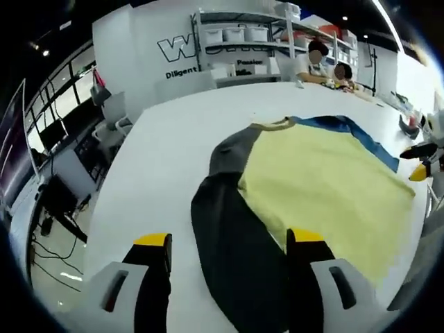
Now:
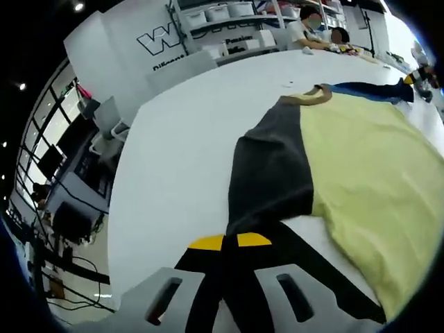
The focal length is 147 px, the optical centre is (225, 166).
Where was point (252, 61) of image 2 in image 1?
[247, 88]
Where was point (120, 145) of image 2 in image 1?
[121, 138]
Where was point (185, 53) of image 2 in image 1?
[198, 66]
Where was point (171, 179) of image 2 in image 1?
[149, 163]
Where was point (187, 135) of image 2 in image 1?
[167, 140]
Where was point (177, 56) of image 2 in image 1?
[190, 68]
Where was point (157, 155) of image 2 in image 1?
[145, 148]
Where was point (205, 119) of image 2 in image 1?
[182, 132]
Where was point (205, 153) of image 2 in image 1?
[172, 152]
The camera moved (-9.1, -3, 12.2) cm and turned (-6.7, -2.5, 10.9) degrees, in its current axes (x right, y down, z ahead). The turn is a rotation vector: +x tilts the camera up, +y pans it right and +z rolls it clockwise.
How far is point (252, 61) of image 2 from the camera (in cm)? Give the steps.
Match in image 1: (247, 88)
Lens distortion: too large to triangulate
Depth by eye: about 62.0 cm
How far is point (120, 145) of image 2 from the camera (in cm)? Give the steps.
Match in image 1: (121, 138)
Lens distortion: too large to triangulate
Depth by eye: about 132.0 cm
